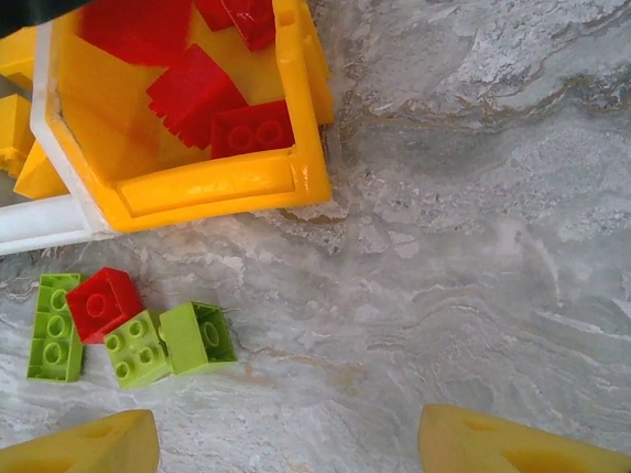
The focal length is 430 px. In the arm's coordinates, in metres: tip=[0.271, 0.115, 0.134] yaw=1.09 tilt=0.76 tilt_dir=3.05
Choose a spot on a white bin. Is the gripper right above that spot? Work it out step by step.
White bin: pixel (7, 226)
Spot straight below the gripper: (374, 397)
Offset right in the image ~ -0.196 m
Offset up in the image ~ 0.096 m
Image right, in the arm's axes = (cos(yaw), sin(yaw)) = (cos(1.09), sin(1.09)) = (0.462, 0.887)
Image up, in the arm's axes = (-sin(yaw), cos(yaw)) = (-0.887, 0.462)
Move = offset right * image right + offset up * image up = -0.196 * (0.462, 0.887) + 0.096 * (-0.887, 0.462) = (-0.176, -0.130) m
New position = tip + move = (0.271, 0.115) + (-0.176, -0.130) = (0.095, -0.015) m
Length of the move = sqrt((-0.176)**2 + (-0.130)**2) = 0.219 m
Lined up (within 0.02 m)? 0.219 >= 0.02, so no
